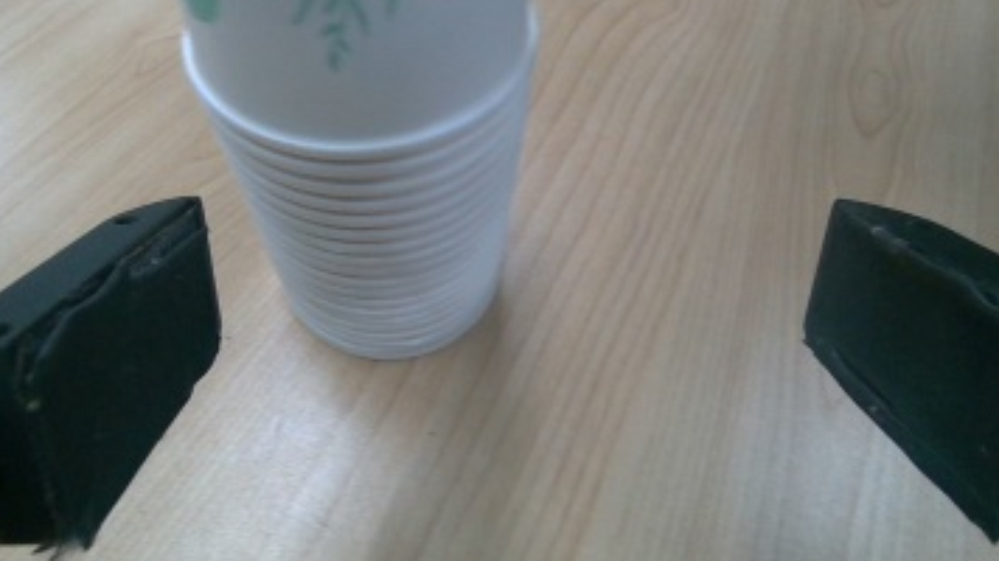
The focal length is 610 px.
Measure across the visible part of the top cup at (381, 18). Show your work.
Real size: about 5.8 cm
Edges: (189, 18), (526, 18)
Size in pixels = 526 - 189 = 337 px
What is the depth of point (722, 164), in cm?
24.1
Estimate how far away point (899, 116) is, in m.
0.26
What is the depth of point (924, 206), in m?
0.23
